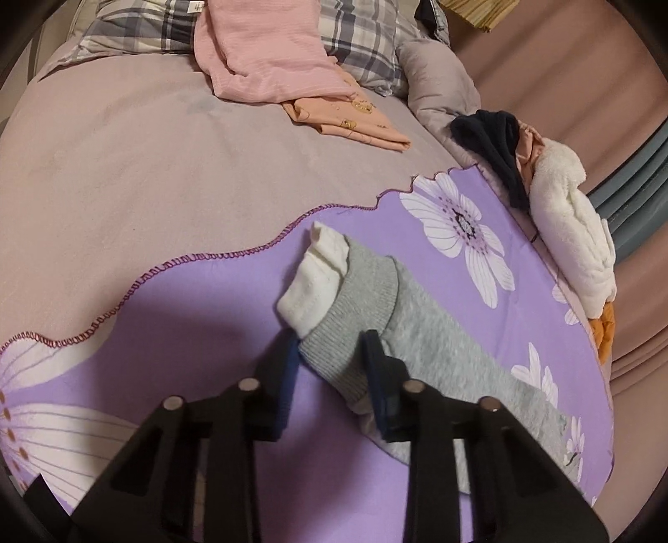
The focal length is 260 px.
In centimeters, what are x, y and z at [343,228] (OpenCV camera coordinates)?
(0.6, -3.0, 17.4)

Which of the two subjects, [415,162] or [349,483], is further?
[415,162]

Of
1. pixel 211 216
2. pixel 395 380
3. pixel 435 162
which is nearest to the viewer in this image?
pixel 395 380

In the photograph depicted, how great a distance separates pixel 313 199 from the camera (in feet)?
0.573

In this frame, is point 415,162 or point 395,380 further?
point 415,162

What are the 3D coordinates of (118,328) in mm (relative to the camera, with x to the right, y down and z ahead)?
(-87, 22, 74)

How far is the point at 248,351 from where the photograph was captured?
0.331ft

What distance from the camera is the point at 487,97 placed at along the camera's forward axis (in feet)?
3.005

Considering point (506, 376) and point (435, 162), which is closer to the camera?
point (506, 376)

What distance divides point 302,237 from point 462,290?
165mm

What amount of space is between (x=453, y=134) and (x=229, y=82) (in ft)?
1.682

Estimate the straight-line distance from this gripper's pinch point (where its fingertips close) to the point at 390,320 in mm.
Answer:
31

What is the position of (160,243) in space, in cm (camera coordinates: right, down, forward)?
(-8.3, -1.4, 10.1)

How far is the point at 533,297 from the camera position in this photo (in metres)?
0.372

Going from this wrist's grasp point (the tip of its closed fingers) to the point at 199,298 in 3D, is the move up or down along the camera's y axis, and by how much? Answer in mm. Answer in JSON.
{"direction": "up", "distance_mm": 24}

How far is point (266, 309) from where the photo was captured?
11.6 cm

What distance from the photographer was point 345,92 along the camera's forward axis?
272mm

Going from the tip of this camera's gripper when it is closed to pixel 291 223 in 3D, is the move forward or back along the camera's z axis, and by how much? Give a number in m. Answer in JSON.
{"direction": "forward", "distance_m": 0.021}

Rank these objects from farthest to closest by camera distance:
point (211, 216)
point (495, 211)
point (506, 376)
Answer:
point (495, 211), point (506, 376), point (211, 216)

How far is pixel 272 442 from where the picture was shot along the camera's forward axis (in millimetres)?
86

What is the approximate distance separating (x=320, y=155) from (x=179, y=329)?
18.5 centimetres

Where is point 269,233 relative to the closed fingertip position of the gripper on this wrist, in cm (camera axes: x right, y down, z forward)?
(-3.7, -5.7, 0.8)

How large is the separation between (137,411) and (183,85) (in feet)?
0.887

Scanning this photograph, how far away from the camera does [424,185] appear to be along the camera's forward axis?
0.993ft

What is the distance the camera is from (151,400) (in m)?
0.069

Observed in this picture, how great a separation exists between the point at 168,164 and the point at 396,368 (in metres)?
0.166

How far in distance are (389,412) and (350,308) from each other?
0.194 feet
